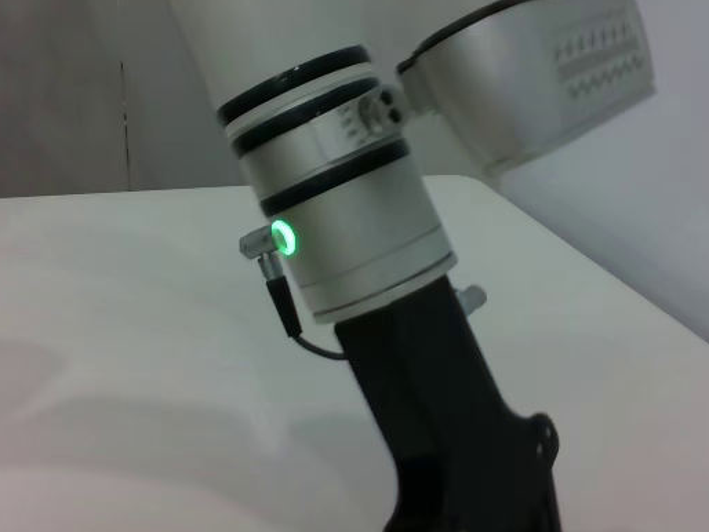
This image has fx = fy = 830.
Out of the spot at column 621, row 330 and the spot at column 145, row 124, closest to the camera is the spot at column 621, row 330.
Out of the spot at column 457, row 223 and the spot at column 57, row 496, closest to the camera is the spot at column 57, row 496.
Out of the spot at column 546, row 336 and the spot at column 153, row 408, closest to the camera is the spot at column 153, row 408.
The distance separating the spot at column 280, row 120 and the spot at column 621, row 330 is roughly 40.5 cm.
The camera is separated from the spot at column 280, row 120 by 26.7 cm.
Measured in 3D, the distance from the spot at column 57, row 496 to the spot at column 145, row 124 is 133.8 cm.
